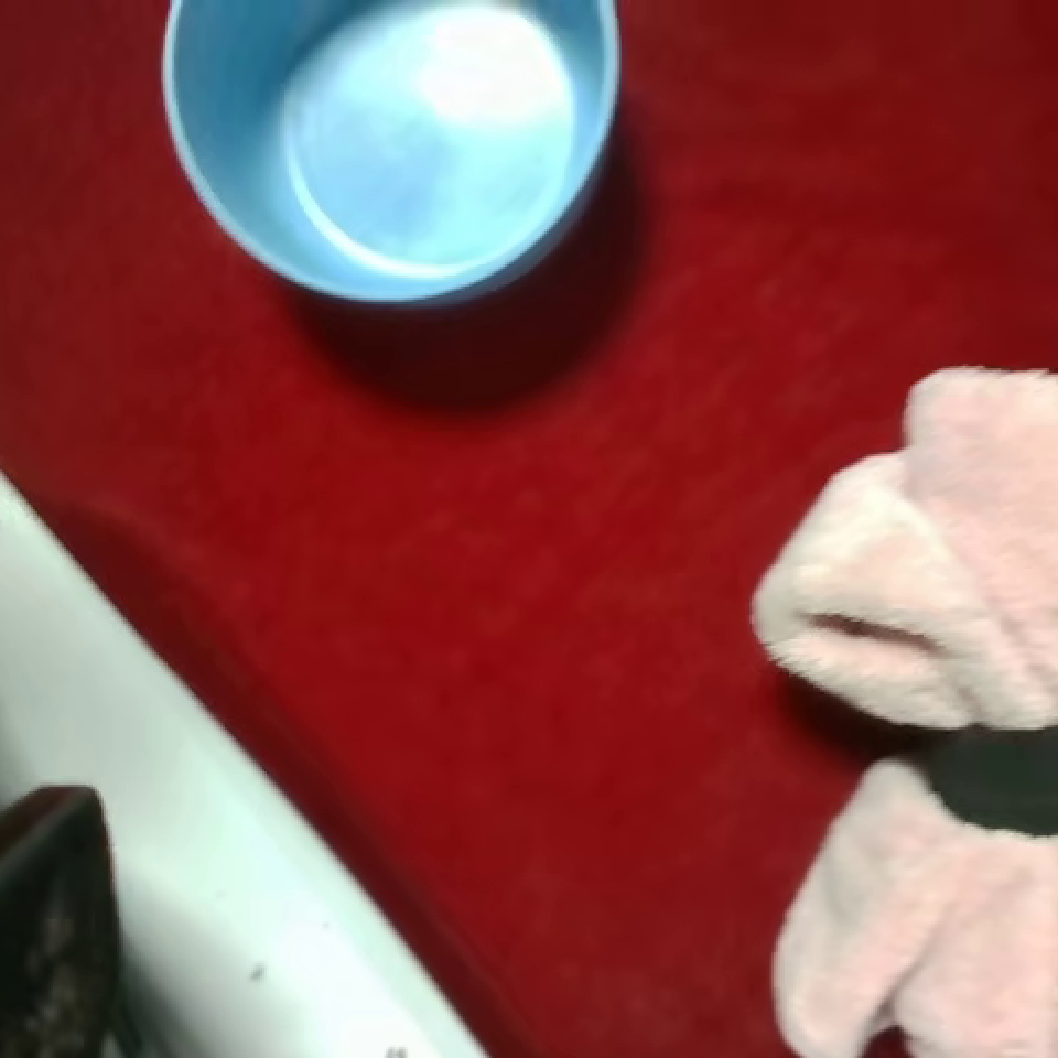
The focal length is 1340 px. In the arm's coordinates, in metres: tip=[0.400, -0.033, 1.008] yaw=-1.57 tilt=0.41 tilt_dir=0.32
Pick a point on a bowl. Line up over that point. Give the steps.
Bowl: pixel (397, 148)
Going straight down, the gripper lands at: (679, 624)
Gap right in the picture ≈ -0.082 m
Gap up in the picture ≈ 0.136 m
Picture right, in the arm's axes = (cos(yaw), sin(yaw)) = (cos(-1.57), sin(-1.57)) = (0.001, -1.000)
Picture up, in the arm's axes = (-sin(yaw), cos(yaw)) = (1.000, 0.001)
Move = gap right · picture right + gap up · picture up = -0.082 · (0.001, -1.000) + 0.136 · (1.000, 0.001) = (0.136, 0.082) m
Target = tip + move = (0.400, -0.033) + (0.136, 0.082) = (0.536, 0.049) m
Distance to move = √(0.136² + 0.082²) = 0.159 m
Lined up before the move (within 0.02 m)? 0.159 ≥ 0.02, so no
